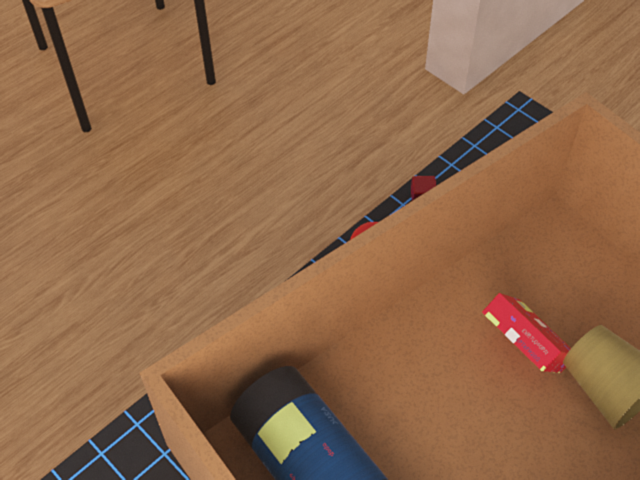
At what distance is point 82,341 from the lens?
2.048m

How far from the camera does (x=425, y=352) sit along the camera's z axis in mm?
1015

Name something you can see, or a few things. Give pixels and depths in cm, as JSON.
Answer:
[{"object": "cup", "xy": [607, 374], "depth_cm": 91.7}]

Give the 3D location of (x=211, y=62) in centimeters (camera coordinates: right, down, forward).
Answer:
(-30.5, -50.0, 247.3)

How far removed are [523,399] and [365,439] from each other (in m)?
0.183

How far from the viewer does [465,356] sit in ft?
3.318

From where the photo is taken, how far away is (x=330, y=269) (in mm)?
888

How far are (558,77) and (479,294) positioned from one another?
5.430ft

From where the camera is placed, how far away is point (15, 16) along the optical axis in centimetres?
272.2

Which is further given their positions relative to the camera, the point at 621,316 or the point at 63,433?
the point at 63,433

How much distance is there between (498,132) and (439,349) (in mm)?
359

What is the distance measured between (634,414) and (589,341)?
0.104 meters

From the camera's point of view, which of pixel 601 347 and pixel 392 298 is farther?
pixel 392 298

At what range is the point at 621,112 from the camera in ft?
8.074

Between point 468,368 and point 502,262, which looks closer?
point 468,368

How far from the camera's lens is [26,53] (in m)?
2.624

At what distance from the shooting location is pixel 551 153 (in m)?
1.046

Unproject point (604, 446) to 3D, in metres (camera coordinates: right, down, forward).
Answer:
(0.306, 0.222, 0.946)
